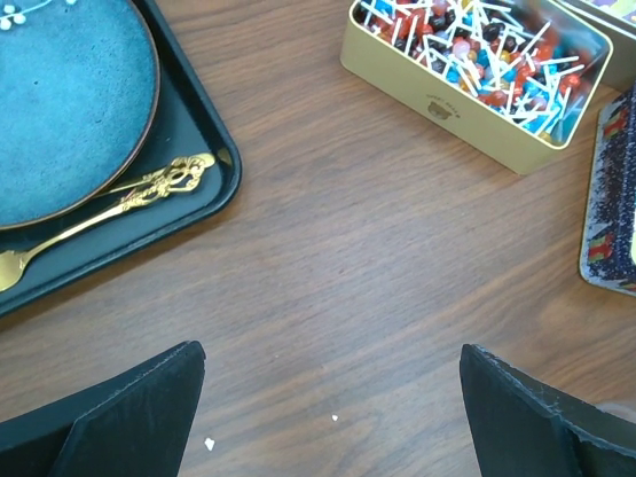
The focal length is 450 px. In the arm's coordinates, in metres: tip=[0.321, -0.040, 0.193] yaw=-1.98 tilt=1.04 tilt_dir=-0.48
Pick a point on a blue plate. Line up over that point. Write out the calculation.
Blue plate: pixel (71, 68)
Going straight down, the gripper lands at: (310, 360)
Gap right in the image ≈ -0.177 m
Gap up in the image ≈ 0.205 m
Image right, in the arm's axes = (cos(yaw), sin(yaw)) = (cos(-1.98), sin(-1.98)) = (-0.398, -0.917)
Image up, in the arm's axes = (-sin(yaw), cos(yaw)) = (0.917, -0.398)
Move = gap right × image right + gap up × image up = -0.177 × (-0.398, -0.917) + 0.205 × (0.917, -0.398) = (0.258, 0.081) m
Goal = tip + move = (0.321, -0.040) + (0.258, 0.081) = (0.579, 0.041) m
Length of the move = √(0.258² + 0.081²) = 0.270 m
Already lined up (within 0.02 m)? 0.270 ≥ 0.02, so no
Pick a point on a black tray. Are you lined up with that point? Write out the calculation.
Black tray: pixel (189, 126)
Going straight down, the gripper lands at: (310, 360)
Gap right in the image ≈ -0.095 m
Gap up in the image ≈ 0.172 m
Image right, in the arm's axes = (cos(yaw), sin(yaw)) = (cos(-1.98), sin(-1.98)) = (-0.398, -0.917)
Image up, in the arm's axes = (-sin(yaw), cos(yaw)) = (0.917, -0.398)
Move = gap right × image right + gap up × image up = -0.095 × (-0.398, -0.917) + 0.172 × (0.917, -0.398) = (0.196, 0.019) m
Goal = tip + move = (0.321, -0.040) + (0.196, 0.019) = (0.517, -0.021) m
Length of the move = √(0.196² + 0.019²) = 0.197 m
Lined up (within 0.02 m)? 0.197 ≥ 0.02, so no
